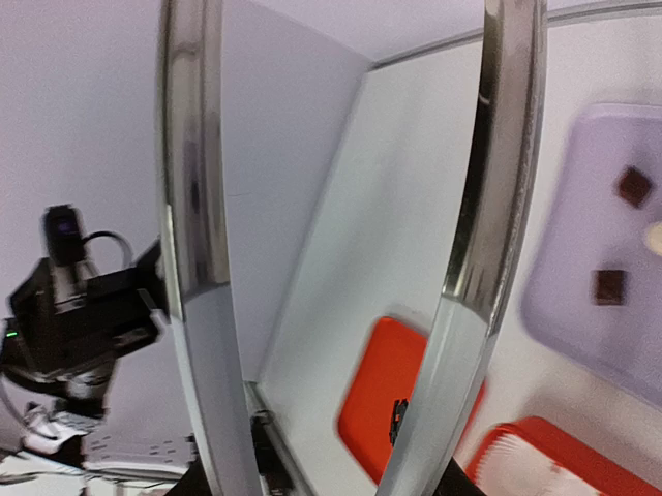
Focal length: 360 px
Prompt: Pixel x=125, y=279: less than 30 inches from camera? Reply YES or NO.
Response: YES

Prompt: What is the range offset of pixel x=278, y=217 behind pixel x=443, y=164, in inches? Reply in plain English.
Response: That's about 10.0 inches.

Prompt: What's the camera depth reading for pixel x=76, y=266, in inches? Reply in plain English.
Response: Somewhere near 9.8 inches.

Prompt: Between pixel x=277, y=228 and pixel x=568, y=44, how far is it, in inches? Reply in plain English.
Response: I'd say 22.7 inches.

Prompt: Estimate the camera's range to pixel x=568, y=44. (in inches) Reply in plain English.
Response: 11.1 inches, roughly.

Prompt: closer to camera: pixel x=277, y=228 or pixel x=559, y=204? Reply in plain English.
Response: Pixel x=559, y=204, I think.

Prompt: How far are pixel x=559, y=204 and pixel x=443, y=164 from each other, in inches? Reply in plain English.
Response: Somewhere around 7.2 inches.

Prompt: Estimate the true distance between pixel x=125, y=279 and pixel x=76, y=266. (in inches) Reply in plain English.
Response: It comes to 1.8 inches.

